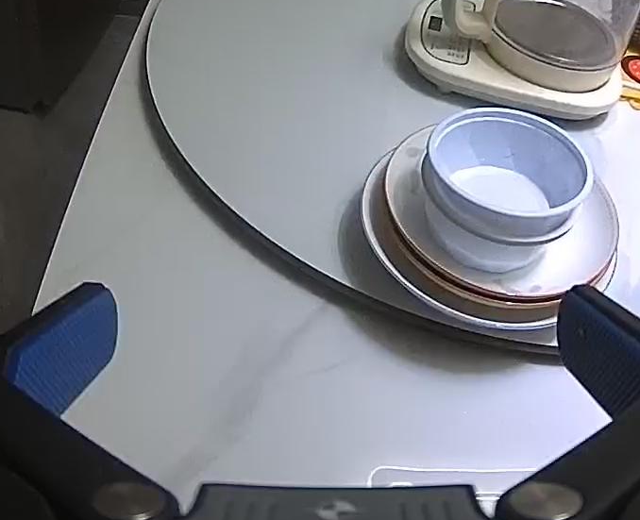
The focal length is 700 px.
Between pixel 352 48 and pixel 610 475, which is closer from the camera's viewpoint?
pixel 610 475

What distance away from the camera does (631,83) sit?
2.340 feet

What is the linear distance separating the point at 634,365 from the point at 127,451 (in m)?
0.386

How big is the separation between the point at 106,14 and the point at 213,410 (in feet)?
6.092

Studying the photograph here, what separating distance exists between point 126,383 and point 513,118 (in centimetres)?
34.6

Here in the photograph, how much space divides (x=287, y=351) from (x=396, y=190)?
0.467ft

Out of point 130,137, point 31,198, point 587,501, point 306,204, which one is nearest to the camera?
point 587,501

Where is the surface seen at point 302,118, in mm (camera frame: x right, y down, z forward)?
(-16, -130, 644)

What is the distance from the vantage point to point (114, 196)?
0.580 m

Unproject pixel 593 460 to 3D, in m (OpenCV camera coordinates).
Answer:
(0.029, 0.023, 0.072)

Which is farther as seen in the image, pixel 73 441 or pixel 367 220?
pixel 367 220

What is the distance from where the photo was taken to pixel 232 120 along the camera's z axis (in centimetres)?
63.0

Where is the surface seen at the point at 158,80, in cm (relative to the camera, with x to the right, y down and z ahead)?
(-15.8, -17.1, 65.9)

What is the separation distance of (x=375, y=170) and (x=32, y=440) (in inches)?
19.25

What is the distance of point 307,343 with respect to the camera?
20.07 inches

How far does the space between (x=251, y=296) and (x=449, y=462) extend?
7.47 inches

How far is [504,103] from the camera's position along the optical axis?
2.198 feet

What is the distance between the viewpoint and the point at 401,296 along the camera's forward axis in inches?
20.32

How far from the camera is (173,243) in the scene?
1.819 ft

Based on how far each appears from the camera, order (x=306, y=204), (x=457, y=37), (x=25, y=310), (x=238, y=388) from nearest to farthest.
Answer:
(x=238, y=388), (x=306, y=204), (x=457, y=37), (x=25, y=310)

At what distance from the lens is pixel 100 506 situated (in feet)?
0.213

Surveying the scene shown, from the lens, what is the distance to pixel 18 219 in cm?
155.7

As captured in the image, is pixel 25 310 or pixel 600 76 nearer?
pixel 600 76
